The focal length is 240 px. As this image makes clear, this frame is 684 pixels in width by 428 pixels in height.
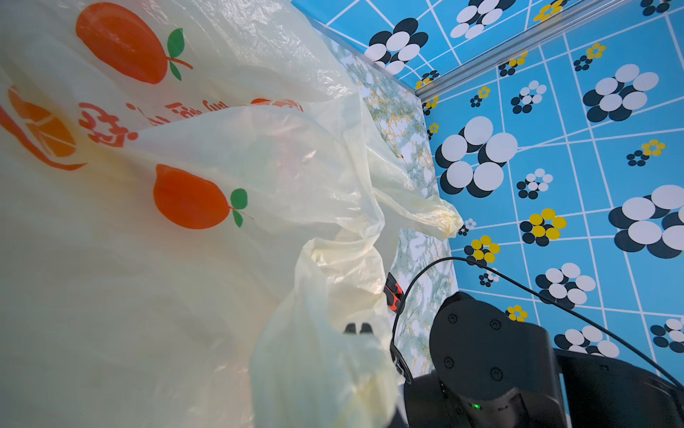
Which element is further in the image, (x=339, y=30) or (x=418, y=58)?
(x=418, y=58)

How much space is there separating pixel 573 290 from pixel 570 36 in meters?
0.57

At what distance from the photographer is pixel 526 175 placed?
63.5 cm

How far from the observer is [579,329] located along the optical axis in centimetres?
58.5

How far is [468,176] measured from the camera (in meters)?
0.72

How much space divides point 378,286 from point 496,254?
718 millimetres

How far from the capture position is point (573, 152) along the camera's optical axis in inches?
22.65

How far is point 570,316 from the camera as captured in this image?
1.950 ft

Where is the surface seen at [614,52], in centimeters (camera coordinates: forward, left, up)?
(52.5, -56.9, 30.1)

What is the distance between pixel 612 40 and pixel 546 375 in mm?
737

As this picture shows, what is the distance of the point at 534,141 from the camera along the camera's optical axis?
0.62m

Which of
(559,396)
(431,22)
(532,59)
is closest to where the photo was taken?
(559,396)

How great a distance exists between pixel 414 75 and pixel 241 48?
58.4cm

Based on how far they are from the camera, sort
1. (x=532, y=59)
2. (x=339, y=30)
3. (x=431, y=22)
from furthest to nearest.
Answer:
(x=532, y=59), (x=431, y=22), (x=339, y=30)

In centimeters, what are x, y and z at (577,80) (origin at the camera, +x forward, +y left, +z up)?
(56.5, -52.1, 26.0)

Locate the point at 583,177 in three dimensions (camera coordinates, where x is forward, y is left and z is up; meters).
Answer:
(0.567, -0.535, 0.046)

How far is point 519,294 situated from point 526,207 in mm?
223

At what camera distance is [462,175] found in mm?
731

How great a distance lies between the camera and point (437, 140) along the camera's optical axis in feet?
2.53

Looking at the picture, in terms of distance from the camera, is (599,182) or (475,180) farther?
(475,180)

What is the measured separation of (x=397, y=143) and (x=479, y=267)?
1.442 feet

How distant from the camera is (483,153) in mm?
695
